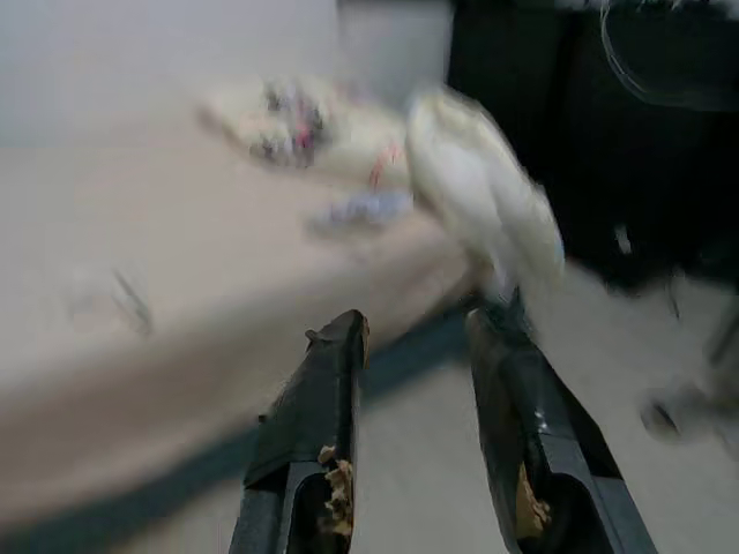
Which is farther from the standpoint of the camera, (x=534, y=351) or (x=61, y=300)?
(x=61, y=300)

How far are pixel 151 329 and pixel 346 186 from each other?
21.19 inches

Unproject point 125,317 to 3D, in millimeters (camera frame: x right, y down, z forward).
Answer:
(-345, 68, 653)

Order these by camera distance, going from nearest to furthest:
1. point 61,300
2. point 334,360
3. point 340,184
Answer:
point 334,360 → point 61,300 → point 340,184

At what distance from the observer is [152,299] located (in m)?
0.688

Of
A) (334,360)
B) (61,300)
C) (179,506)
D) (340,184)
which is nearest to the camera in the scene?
(334,360)

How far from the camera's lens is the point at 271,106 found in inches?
52.12

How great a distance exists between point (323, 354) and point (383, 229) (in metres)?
0.805

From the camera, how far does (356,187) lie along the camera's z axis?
3.407 feet

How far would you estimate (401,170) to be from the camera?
0.989m

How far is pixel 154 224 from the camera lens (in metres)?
0.871

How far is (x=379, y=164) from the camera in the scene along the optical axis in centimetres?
100.6

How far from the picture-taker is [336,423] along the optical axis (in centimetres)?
6.8

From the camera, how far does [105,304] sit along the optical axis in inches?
26.54

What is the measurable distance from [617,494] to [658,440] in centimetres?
121.9

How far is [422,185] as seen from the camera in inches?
37.44

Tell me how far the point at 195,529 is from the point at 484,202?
2.641ft

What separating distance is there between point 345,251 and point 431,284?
20.5 centimetres

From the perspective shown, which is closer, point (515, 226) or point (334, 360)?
point (334, 360)

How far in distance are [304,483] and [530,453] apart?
0.032m

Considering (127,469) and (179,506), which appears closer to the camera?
(127,469)

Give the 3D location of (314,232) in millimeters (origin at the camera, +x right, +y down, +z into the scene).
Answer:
(-106, -68, 867)

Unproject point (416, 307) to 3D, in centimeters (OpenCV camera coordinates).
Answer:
(8.8, 7.5, 93.3)
